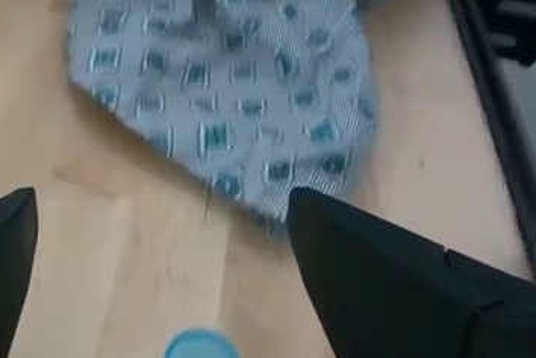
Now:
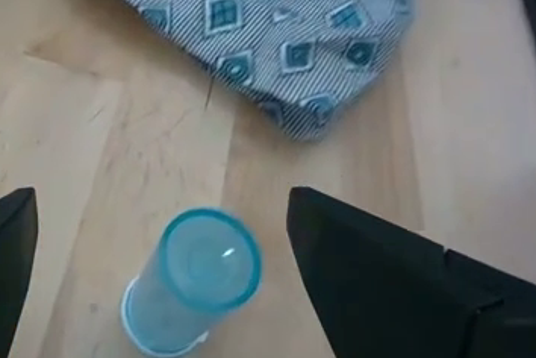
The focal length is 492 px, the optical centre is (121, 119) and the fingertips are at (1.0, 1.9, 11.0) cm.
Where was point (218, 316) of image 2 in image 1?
out of view
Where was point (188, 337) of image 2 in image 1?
out of view
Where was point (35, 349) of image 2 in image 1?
out of view
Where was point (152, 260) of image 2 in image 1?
out of view
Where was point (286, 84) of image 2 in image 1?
[271, 196]
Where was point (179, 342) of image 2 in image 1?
out of view
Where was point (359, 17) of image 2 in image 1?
[332, 131]
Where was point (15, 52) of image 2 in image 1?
[44, 176]
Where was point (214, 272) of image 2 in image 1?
out of view
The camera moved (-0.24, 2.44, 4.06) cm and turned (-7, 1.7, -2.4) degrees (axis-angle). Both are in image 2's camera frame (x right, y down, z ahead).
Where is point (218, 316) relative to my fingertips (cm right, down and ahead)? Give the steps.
Same point in image 1: out of view, so can't triangulate
Depth by eye ≈ 10.1 cm
Right of the camera = (x − centre x) × depth ÷ focal length = (218 − 121) × 10.1 ÷ 492 = 2.0 cm
Down from the camera = (y − centre y) × depth ÷ focal length = (316 − 119) × 10.1 ÷ 492 = 4.0 cm
From the fingertips = (right, down, depth) − fingertips = (2.0, 4.0, 10.1) − (1.0, 1.9, 11.0) = (1.0, 2.1, -0.9) cm
Would closing now pinch that exact spot? maybe
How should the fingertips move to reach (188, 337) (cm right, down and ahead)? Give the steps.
Same point in image 1: out of view, so can't triangulate
Depth by eye ≈ 12.2 cm
Right of the camera = (x − centre x) × depth ÷ focal length = (188 − 121) × 12.2 ÷ 492 = 1.7 cm
Down from the camera = (y − centre y) × depth ÷ focal length = (337 − 119) × 12.2 ÷ 492 = 5.4 cm
From the fingertips = (right, down, depth) − fingertips = (1.7, 5.4, 12.2) − (1.0, 1.9, 11.0) = (0.7, 3.5, 1.2) cm
Would closing now pinch that exact spot? no
